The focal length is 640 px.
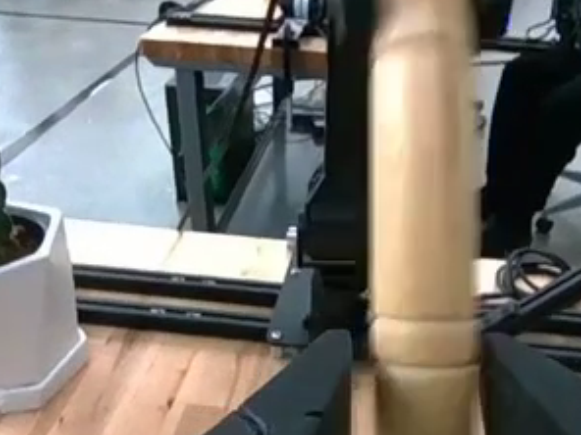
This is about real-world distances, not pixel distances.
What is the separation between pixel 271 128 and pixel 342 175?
2.20m

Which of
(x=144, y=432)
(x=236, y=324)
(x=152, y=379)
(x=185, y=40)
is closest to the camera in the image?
(x=144, y=432)

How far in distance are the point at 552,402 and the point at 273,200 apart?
2.21 metres

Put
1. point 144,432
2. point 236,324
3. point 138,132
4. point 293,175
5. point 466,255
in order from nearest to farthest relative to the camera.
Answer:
point 466,255 < point 144,432 < point 236,324 < point 293,175 < point 138,132

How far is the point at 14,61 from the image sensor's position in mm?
4048

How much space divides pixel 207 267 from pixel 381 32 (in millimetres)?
636

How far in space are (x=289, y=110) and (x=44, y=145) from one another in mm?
1142

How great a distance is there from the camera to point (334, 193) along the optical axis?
1.784ft

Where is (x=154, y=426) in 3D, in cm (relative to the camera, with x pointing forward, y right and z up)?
(54.0, -11.4, -17.7)

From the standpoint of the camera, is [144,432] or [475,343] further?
[144,432]

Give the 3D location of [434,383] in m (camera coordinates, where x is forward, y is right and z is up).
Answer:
(0.092, 0.022, -0.025)

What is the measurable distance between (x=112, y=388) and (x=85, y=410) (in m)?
0.03

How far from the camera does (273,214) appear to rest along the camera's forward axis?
2.19 m

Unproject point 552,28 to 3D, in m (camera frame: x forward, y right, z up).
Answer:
(1.781, 0.749, 0.542)

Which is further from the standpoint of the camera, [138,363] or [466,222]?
[138,363]

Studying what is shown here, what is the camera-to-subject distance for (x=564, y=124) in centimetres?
161.9

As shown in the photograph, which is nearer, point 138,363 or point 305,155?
point 138,363

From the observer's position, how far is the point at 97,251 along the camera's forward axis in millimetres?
750

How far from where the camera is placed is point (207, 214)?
1805mm

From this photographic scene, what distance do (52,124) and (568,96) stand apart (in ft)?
8.12

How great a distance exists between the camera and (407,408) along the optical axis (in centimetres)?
9.3

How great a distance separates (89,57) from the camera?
13.627 feet

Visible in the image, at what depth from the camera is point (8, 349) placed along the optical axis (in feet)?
1.74
